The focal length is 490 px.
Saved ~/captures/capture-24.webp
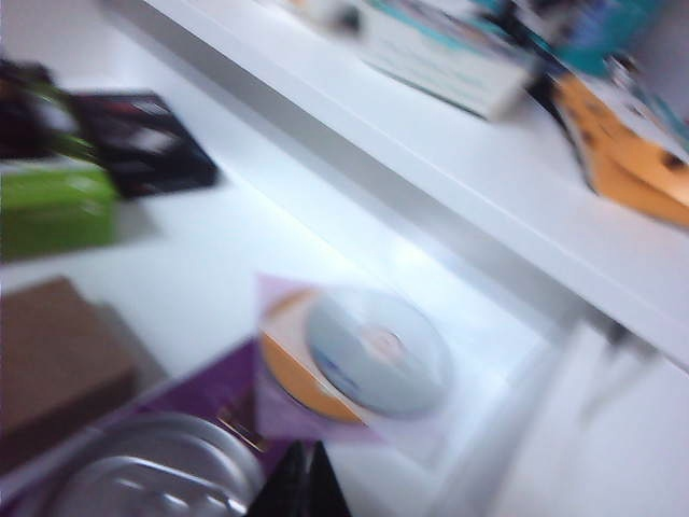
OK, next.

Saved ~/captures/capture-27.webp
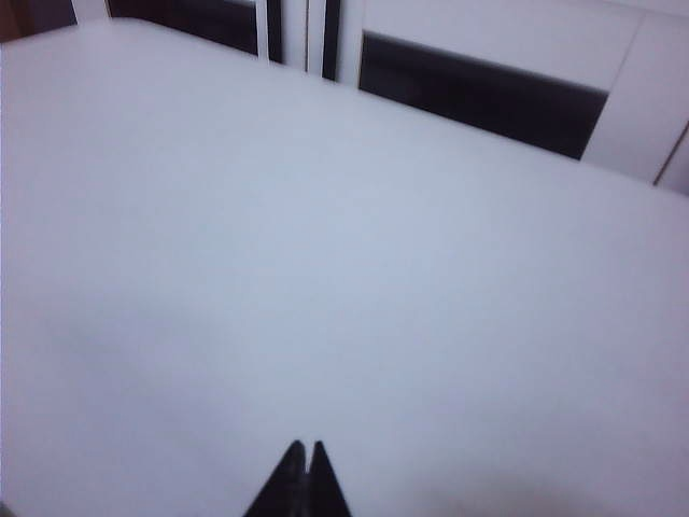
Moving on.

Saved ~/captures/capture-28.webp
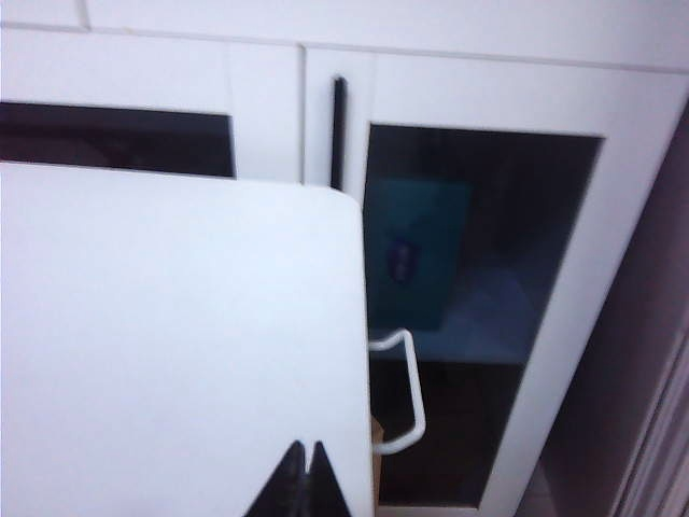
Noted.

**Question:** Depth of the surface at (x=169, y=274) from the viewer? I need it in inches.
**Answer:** 13.2in.

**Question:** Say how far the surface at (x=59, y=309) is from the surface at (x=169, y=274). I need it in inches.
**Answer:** 2.7in.

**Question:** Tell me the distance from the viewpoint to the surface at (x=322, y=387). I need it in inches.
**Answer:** 10.2in.

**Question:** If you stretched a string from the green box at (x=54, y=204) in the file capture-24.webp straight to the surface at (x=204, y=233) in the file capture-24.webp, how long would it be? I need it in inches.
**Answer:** 4.6in.

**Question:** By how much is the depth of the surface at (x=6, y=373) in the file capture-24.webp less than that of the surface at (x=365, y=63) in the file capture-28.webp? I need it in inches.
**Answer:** 9.7in.

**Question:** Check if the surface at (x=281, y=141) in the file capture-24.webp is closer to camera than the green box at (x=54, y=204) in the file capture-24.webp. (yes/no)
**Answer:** No.

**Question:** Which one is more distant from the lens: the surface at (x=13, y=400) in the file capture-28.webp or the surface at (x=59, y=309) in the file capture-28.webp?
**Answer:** The surface at (x=59, y=309) in the file capture-28.webp.

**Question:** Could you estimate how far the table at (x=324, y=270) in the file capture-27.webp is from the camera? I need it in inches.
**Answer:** 12.2in.

